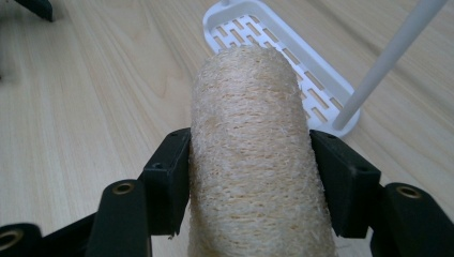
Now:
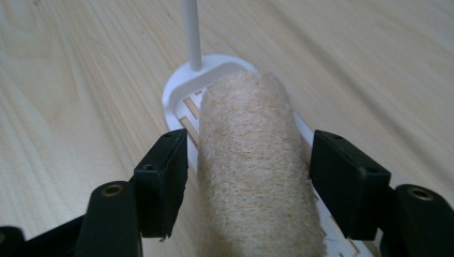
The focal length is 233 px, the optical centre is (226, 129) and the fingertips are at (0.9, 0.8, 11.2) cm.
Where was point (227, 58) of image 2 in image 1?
out of view
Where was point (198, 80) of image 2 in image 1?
[226, 12]
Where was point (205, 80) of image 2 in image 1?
[231, 14]
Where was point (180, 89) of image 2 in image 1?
[214, 17]
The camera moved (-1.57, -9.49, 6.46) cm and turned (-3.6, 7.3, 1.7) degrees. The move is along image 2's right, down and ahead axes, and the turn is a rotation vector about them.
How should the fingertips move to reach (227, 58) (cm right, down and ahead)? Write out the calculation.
Same point in image 1: out of view, so can't triangulate
Estimated depth ≈ 15.1 cm
Right of the camera = (x − centre x) × depth ÷ focal length = (227 − 226) × 15.1 ÷ 233 = 0.1 cm
Down from the camera = (y − centre y) × depth ÷ focal length = (58 − 129) × 15.1 ÷ 233 = -4.6 cm
Offset = (right, down, depth) − fingertips = (0.1, -4.6, 15.1) − (0.9, 0.8, 11.2) = (-0.8, -5.4, 3.9) cm
Between the fingers? no
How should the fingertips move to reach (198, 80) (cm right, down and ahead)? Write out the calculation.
Same point in image 1: (226, 12)
Lens distortion: small
Without the rotation = (226, 12) rotated by (3.6, -7.3, -1.7) degrees = (192, -8)
Parallax in y = -8 − 80 = -88 px
Pixels from centre = -8 − 129 = -137 px
Depth = (focal length × move down − pixels from centre × move ahead) ÷ parallax = (233 × (-9.49) − (-137) × 6.46) ÷ (-88) = (-2211.17 − (-885.02)) ÷ (-88) = -1326.15 ÷ (-88) = 15.1 cm
Right of the camera = (x − centre x) × depth ÷ focal length = (198 − 226) × 15.1 ÷ 233 = -1.8 cm
Down from the camera = (y − centre y) × depth ÷ focal length = (80 − 129) × 15.1 ÷ 233 = -3.2 cm
Offset = (right, down, depth) − fingertips = (-1.8, -3.2, 15.1) − (0.9, 0.8, 11.2) = (-2.7, -4.0, 3.9) cm
Between the fingers? no
